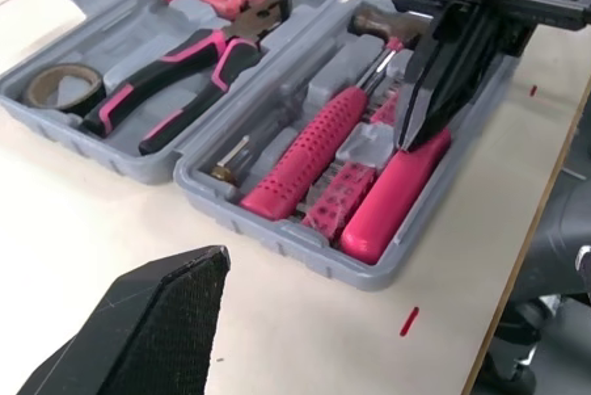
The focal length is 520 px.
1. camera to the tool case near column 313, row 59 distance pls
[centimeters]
30 centimeters
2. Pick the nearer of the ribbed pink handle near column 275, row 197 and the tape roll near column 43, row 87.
the ribbed pink handle
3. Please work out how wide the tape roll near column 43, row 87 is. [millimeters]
40 millimeters
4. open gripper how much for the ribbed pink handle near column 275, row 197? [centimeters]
2 centimeters
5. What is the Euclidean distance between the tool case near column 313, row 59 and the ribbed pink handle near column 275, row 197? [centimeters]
11 centimeters
